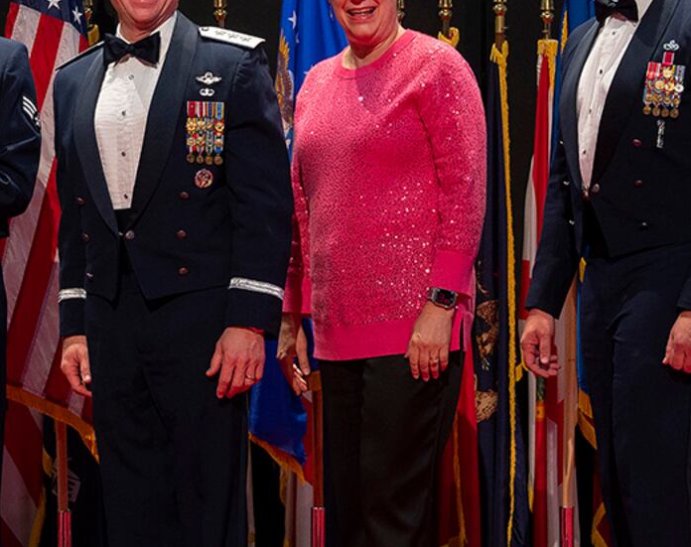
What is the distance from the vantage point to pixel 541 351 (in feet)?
11.2

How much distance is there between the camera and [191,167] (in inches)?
121

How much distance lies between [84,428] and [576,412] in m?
1.39

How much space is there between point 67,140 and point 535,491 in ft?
7.26

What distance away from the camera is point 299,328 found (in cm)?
330

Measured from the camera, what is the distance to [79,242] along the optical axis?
317 centimetres

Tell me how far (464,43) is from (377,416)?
2173 mm

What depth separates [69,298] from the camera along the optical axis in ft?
10.5

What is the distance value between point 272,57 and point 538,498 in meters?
1.55

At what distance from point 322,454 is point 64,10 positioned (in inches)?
56.2

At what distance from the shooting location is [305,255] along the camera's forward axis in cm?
332

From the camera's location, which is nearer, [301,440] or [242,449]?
[242,449]

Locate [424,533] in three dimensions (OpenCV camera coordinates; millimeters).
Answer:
(150, 497, 3092)

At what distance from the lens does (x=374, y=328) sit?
10.1ft

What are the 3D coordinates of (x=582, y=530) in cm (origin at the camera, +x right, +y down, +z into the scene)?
(72, 79, 500)

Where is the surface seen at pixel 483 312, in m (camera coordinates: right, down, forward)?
(0.40, 0.11, 4.76)

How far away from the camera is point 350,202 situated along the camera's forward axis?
3.11m

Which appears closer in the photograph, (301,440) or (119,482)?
(119,482)

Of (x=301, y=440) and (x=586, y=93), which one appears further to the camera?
(x=301, y=440)

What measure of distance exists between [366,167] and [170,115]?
1.28 ft

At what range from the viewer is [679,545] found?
314 cm
